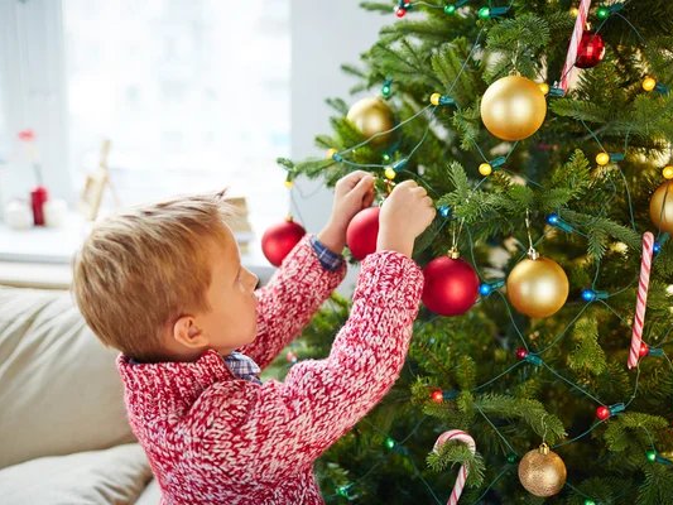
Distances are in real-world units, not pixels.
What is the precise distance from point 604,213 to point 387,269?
0.33 m

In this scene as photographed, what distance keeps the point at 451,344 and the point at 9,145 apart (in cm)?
172

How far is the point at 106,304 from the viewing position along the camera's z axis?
0.85m

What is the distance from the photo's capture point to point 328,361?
32.9 inches

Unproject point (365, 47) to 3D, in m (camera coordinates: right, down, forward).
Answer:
(0.07, -0.53, 1.67)

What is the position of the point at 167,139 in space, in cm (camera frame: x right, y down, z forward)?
(-55, -37, 211)

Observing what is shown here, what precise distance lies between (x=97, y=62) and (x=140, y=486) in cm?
140

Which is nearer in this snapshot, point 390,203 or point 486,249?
point 390,203

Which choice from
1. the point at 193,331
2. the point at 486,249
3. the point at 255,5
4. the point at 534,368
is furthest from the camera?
the point at 255,5

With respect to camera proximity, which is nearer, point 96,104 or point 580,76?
point 580,76

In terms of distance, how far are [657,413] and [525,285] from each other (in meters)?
0.36

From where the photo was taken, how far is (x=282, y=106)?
6.67 feet

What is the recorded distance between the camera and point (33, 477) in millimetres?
1190

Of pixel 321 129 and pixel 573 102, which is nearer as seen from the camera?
pixel 573 102

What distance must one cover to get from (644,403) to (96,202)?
5.09 ft

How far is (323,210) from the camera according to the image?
1.77 metres

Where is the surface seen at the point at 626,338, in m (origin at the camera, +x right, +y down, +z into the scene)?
(0.51, 0.15, 1.15)

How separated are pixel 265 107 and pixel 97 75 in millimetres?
562

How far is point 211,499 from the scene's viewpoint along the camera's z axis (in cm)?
88

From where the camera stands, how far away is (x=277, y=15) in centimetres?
195

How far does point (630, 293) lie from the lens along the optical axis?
0.96m

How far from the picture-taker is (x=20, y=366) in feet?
4.51

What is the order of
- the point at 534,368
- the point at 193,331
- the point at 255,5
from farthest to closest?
1. the point at 255,5
2. the point at 534,368
3. the point at 193,331
